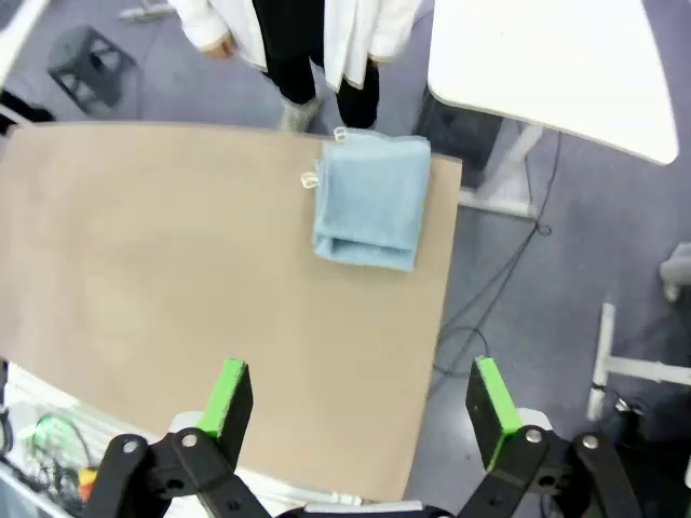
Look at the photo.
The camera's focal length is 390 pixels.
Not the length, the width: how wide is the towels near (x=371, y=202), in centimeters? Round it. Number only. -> 18
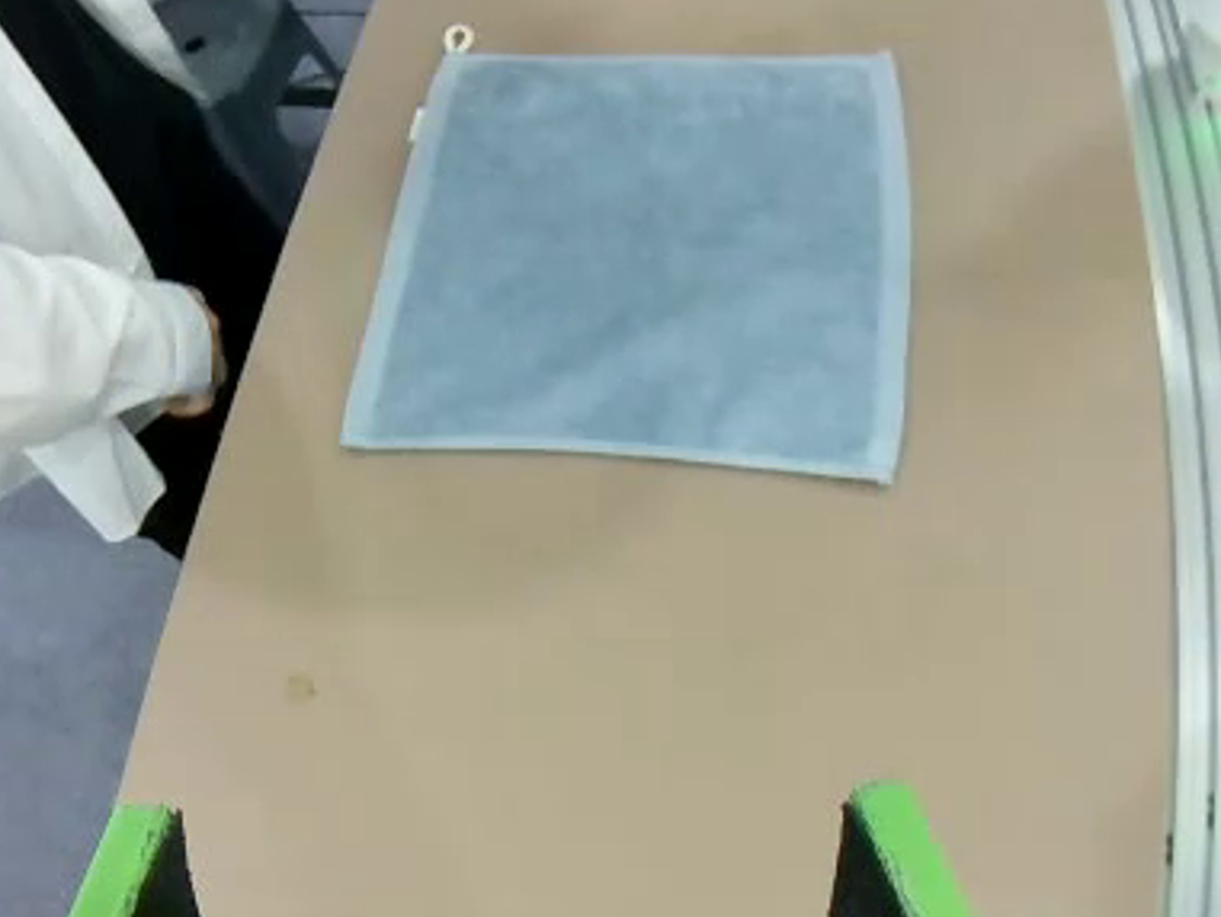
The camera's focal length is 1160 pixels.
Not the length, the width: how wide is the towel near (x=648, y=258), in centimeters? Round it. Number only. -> 35
